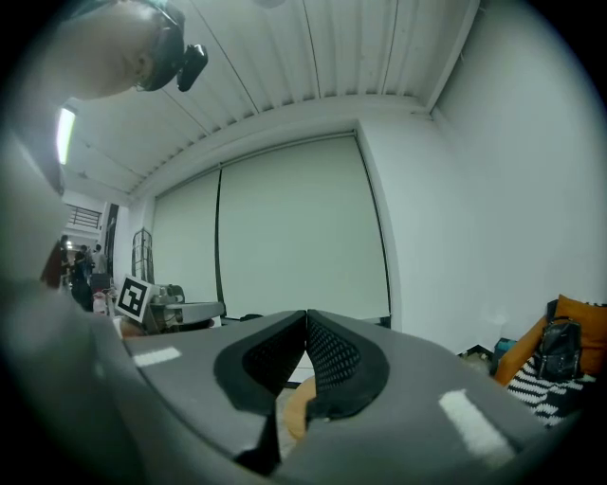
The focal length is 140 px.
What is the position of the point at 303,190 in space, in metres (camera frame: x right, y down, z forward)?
(-0.020, -0.499, 1.387)

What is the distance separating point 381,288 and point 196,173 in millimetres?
2778

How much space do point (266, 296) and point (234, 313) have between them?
46.8 centimetres

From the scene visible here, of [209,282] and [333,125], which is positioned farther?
[209,282]

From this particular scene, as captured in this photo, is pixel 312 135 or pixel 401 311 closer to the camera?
pixel 401 311

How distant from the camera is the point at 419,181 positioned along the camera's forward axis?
0.992 m

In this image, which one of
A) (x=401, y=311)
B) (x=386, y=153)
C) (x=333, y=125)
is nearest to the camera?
(x=401, y=311)

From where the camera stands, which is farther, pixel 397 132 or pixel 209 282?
pixel 209 282

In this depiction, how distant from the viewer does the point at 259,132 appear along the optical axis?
4.420ft

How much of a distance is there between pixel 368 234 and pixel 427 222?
0.508m

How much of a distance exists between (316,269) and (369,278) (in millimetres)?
478

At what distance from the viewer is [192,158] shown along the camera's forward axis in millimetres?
1517

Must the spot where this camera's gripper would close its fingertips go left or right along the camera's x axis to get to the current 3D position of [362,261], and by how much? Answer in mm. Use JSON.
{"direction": "right", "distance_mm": 513}

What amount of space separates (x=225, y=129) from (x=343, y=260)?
209.6 cm

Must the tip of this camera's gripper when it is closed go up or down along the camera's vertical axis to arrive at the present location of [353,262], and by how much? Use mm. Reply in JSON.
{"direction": "down", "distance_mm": 143}

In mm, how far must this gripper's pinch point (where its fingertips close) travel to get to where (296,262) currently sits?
1213

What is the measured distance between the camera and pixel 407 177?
3.337ft

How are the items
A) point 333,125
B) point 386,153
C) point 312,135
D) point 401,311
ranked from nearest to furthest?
1. point 401,311
2. point 386,153
3. point 333,125
4. point 312,135

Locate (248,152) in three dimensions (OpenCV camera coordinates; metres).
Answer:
(-0.717, -1.116, 1.564)

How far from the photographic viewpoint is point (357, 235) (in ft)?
4.056

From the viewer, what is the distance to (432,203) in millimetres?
951

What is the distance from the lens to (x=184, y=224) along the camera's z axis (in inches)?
66.59

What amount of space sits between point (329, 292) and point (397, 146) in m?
1.505

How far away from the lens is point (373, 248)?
3.923 feet

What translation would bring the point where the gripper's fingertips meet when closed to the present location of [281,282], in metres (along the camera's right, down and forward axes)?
(-0.218, 0.347, 1.206)

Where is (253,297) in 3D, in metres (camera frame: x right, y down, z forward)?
(-0.520, 0.582, 1.349)

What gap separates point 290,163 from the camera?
57.51 inches
